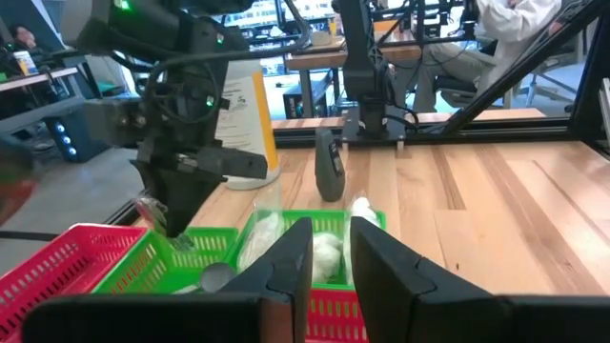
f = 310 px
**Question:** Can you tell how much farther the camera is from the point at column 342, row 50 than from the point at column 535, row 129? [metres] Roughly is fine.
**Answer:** ~1.27 m.

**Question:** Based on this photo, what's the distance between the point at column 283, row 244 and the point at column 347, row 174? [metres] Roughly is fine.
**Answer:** ~0.46 m.

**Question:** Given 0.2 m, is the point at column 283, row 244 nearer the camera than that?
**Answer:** Yes.

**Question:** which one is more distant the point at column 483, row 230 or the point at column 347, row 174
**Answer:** The point at column 347, row 174.

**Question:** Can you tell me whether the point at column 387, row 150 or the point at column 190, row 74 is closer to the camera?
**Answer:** The point at column 190, row 74.

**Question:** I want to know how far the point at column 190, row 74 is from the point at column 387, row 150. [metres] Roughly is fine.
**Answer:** ~0.43 m.

